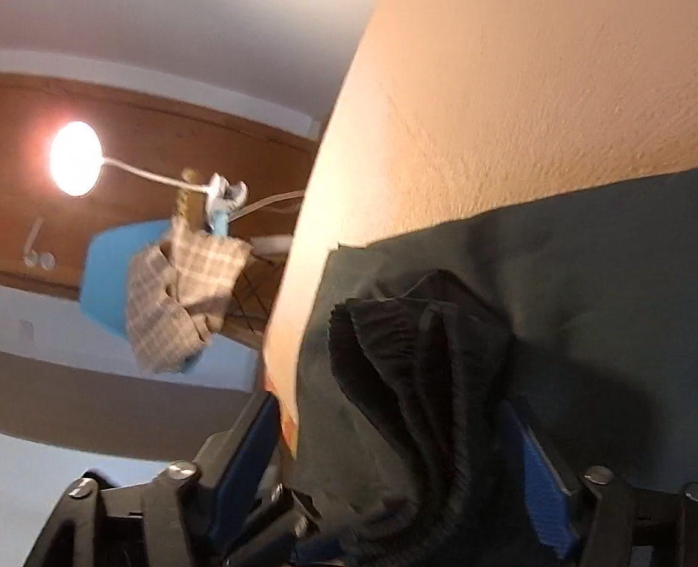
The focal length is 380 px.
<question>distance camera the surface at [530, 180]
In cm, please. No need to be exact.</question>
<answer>14 centimeters</answer>
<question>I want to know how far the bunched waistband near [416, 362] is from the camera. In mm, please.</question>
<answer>113 millimeters</answer>
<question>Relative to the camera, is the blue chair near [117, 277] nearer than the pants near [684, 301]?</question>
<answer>no</answer>
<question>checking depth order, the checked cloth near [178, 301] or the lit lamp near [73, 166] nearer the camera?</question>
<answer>the lit lamp</answer>
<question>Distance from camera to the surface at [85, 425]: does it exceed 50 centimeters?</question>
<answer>yes</answer>
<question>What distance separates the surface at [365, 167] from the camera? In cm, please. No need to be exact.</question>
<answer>29 centimeters</answer>
